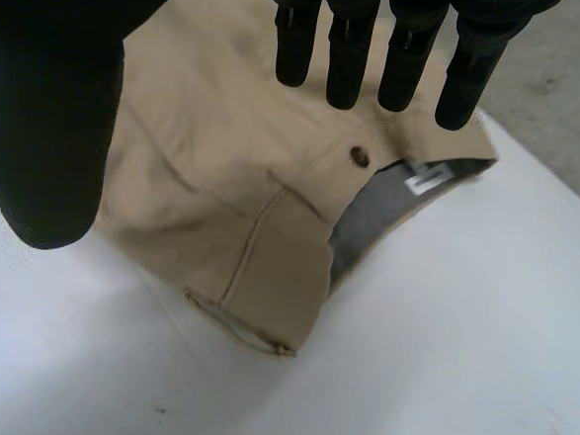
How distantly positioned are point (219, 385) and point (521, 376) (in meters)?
0.204

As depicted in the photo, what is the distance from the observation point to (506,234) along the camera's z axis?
356mm

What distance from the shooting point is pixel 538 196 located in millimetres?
447

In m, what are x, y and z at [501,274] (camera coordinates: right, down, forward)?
(0.171, 0.046, 0.316)

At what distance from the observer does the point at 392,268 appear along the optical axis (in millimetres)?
269

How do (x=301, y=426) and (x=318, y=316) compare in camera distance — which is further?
(x=318, y=316)

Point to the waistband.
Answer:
[329,187]

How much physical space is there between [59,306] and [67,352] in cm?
2.4

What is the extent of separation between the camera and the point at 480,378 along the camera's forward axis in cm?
24.2

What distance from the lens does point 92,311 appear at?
179 mm

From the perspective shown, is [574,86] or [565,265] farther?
[574,86]

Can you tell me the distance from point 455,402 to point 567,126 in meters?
0.446

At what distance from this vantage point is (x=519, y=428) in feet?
0.756

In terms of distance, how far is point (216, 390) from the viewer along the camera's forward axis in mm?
174

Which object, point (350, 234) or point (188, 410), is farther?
point (350, 234)

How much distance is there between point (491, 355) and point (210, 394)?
0.622 ft

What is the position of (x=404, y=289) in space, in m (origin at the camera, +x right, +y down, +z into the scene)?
(0.077, 0.048, 0.262)

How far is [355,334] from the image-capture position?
223 millimetres
